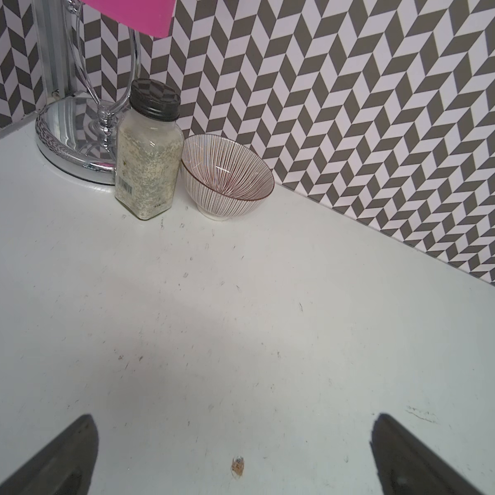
Which side of the image centre is crowded by the chrome rack seen at (x=77, y=141), right or left? Return JSON.
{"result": "left"}
If you were aiming the camera, would you swing it right or left to put the spice jar seen at (x=149, y=167) dead centre? Return JSON.
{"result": "left"}
